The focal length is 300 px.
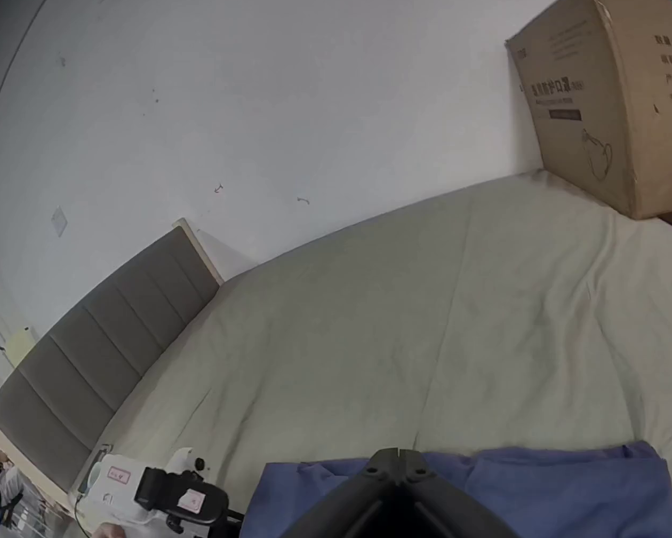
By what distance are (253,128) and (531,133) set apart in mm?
1044

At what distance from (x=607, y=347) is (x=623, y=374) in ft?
0.143

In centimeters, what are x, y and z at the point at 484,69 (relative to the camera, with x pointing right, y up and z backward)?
(46.1, 72.5, -84.3)

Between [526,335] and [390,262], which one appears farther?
[390,262]

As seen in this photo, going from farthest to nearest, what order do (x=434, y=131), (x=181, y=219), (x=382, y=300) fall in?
(x=181, y=219), (x=434, y=131), (x=382, y=300)

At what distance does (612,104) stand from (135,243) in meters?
2.040

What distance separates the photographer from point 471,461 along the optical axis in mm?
202

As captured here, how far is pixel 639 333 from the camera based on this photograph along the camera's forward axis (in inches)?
8.58

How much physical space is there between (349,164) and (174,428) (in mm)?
1005

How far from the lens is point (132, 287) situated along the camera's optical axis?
1.015m

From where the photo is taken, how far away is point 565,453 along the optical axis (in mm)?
161

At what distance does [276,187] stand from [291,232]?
201 millimetres

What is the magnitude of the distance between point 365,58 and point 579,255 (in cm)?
95.5

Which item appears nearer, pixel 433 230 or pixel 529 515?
pixel 529 515

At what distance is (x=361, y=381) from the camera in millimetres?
387

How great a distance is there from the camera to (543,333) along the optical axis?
0.985 feet

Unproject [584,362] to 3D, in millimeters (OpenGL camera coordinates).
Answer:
(261, -90, -235)

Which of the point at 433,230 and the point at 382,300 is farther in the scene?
the point at 433,230

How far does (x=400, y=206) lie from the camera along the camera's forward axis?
1.149m

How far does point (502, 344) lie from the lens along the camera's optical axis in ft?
1.051

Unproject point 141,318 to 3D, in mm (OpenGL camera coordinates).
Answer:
(-742, -149, -1003)

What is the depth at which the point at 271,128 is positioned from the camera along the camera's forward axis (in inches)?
44.36

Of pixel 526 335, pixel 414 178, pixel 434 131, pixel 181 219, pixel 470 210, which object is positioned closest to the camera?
pixel 526 335
